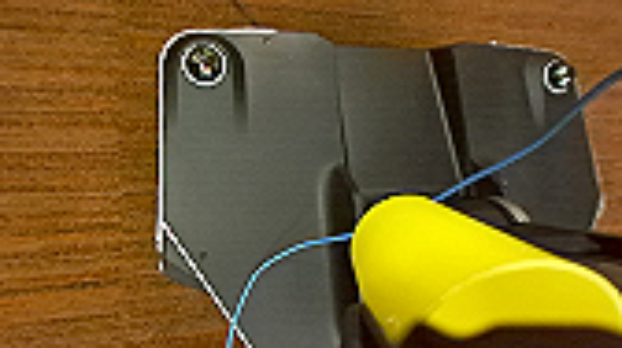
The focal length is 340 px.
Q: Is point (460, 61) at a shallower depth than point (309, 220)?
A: no
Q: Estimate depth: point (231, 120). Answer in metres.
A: 0.419 metres
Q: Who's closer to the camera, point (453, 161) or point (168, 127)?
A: point (168, 127)
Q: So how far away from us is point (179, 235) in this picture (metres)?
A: 0.374 metres
